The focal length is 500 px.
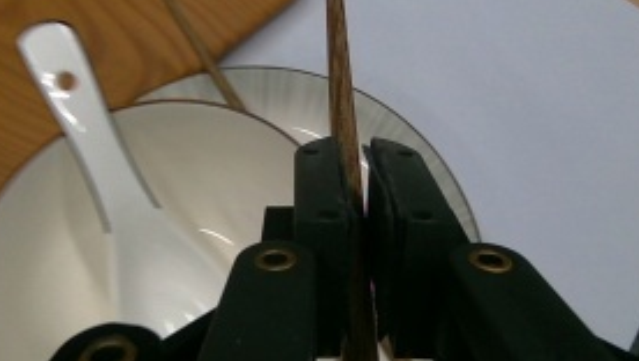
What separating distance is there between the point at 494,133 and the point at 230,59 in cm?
14.8

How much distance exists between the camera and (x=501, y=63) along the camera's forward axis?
294 millimetres

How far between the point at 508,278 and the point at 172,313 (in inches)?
5.55

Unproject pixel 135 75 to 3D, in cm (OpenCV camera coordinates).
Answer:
(-9.3, -5.3, 25.0)

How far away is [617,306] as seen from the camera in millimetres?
248

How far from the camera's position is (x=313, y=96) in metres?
0.24

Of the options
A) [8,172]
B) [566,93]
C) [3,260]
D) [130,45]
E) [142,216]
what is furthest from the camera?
[566,93]

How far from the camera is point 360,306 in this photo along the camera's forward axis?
9.2 cm

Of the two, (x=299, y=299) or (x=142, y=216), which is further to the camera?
(x=142, y=216)

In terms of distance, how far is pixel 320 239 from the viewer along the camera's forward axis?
3.08 inches

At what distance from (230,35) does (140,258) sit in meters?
0.14

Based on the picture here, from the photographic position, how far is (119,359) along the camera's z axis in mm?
60

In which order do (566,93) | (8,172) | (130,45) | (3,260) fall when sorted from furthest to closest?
(566,93) > (130,45) > (8,172) > (3,260)

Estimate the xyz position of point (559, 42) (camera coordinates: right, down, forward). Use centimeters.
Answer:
(14.7, -8.5, 30.8)

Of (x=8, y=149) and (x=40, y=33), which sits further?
(x=8, y=149)

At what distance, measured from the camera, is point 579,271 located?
0.25 meters

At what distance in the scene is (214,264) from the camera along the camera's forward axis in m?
0.19

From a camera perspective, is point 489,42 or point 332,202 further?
point 489,42

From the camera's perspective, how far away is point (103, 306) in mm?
185

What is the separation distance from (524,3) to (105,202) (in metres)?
0.28

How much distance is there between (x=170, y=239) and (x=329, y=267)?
0.11 metres

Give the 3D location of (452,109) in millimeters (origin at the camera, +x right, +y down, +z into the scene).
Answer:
(73, -39, 276)

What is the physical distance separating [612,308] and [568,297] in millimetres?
22
